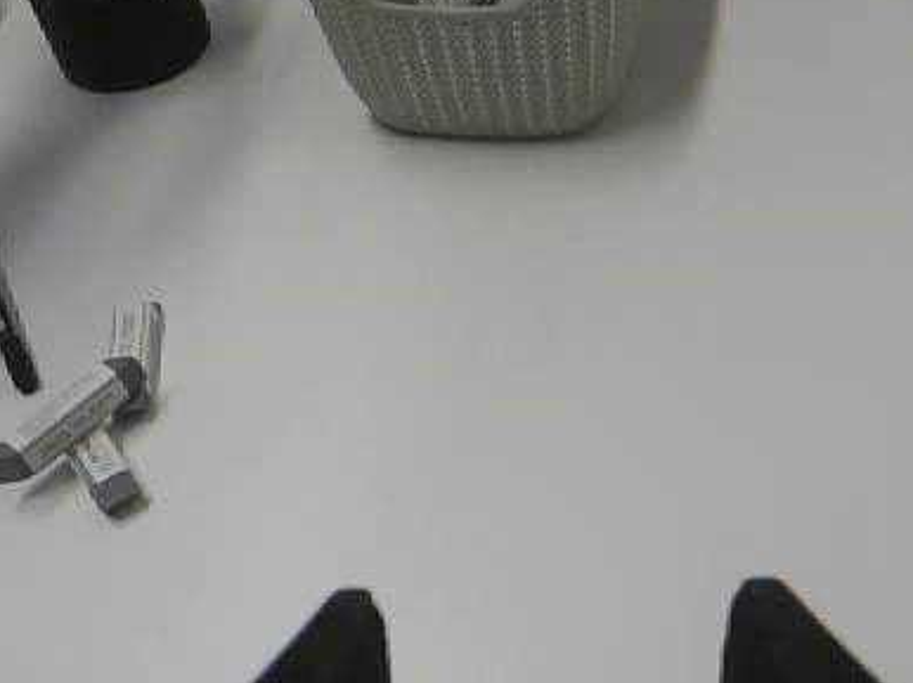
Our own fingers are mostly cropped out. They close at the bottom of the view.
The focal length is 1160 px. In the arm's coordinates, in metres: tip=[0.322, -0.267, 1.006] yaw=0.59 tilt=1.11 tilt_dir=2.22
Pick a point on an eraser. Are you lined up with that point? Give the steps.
Eraser: pixel (117, 381)
Going straight down, the gripper lands: below the picture
Offset right in the picture: about -0.179 m
Offset up in the picture: about 0.231 m
Picture right, in the arm's axes = (cos(yaw), sin(yaw)) = (cos(0.59), sin(0.59)) = (0.831, 0.556)
Picture up, in the arm's axes = (-sin(yaw), cos(yaw)) = (-0.556, 0.831)
Move = offset right * picture right + offset up * picture up = -0.179 * (0.831, 0.556) + 0.231 * (-0.556, 0.831) = (-0.277, 0.092) m
New position = tip + move = (0.322, -0.267) + (-0.277, 0.092) = (0.045, -0.175) m
Distance to move = sqrt((-0.277)^2 + 0.092^2) = 0.292 m
Lined up (within 0.02 m)? 0.292 >= 0.02, so no
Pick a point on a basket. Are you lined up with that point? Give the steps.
Basket: pixel (531, 62)
Going straight down, the gripper lands: below the picture
Offset right in the picture: about -0.023 m
Offset up in the picture: about 0.372 m
Picture right, in the arm's axes = (cos(yaw), sin(yaw)) = (cos(0.59), sin(0.59)) = (0.831, 0.556)
Picture up, in the arm's axes = (-sin(yaw), cos(yaw)) = (-0.556, 0.831)
Move = offset right * picture right + offset up * picture up = -0.023 * (0.831, 0.556) + 0.372 * (-0.556, 0.831) = (-0.226, 0.296) m
New position = tip + move = (0.322, -0.267) + (-0.226, 0.296) = (0.096, 0.029) m
Distance to move = sqrt((-0.226)^2 + 0.296^2) = 0.372 m
Lined up (within 0.02 m)? 0.372 >= 0.02, so no
